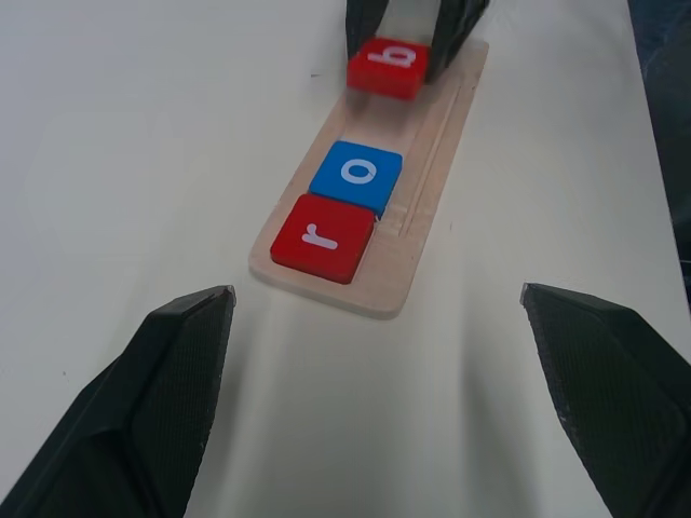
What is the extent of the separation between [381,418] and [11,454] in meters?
0.101

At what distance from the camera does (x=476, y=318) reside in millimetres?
130

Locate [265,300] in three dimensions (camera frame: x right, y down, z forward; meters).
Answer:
(-0.025, 0.013, 0.136)

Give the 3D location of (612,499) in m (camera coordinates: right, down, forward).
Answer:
(0.045, 0.040, 0.070)

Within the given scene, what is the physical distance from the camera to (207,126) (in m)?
0.186

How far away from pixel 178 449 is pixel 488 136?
15.8 cm

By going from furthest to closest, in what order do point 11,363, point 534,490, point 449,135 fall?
1. point 449,135
2. point 11,363
3. point 534,490

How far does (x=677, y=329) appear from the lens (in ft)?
0.415

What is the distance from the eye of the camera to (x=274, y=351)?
0.417ft

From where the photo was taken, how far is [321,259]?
0.133m

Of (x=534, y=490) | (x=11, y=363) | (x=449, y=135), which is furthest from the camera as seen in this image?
(x=449, y=135)

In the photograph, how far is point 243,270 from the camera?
143mm

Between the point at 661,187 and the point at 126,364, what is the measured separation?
0.184 metres

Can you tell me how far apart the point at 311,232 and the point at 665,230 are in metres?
0.124

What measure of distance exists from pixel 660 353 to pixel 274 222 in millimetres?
114

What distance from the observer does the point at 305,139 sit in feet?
0.586

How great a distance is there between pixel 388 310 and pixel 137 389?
0.263 ft

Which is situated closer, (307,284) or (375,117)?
(307,284)

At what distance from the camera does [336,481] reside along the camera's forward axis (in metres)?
0.109

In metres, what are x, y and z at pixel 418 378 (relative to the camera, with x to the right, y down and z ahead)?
(0.021, 0.034, 0.122)

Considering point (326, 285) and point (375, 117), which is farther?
point (375, 117)

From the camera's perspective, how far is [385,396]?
4.72 inches
